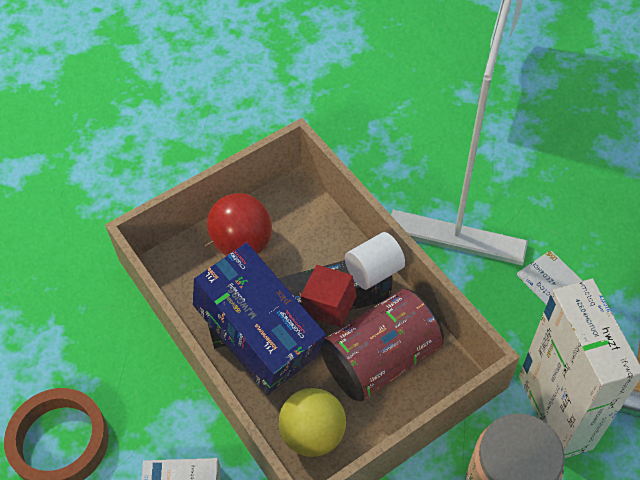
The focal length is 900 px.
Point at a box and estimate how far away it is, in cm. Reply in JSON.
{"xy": [579, 367], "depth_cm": 78.3}
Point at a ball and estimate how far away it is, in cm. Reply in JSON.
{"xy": [312, 422], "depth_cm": 85.8}
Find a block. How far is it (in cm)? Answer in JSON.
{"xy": [329, 295], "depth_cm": 90.0}
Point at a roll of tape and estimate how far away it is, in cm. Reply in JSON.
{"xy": [42, 407], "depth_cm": 92.8}
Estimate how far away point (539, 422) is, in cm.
81.5
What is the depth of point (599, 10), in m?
1.25
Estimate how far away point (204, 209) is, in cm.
105.4
